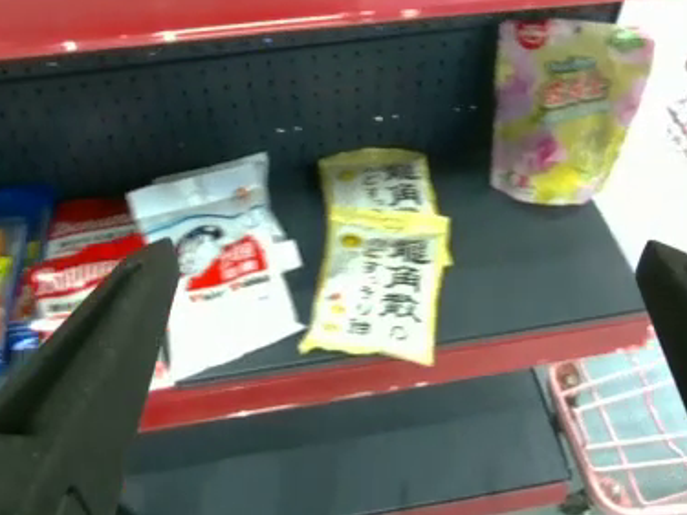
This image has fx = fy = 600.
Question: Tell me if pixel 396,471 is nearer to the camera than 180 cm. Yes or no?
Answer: yes

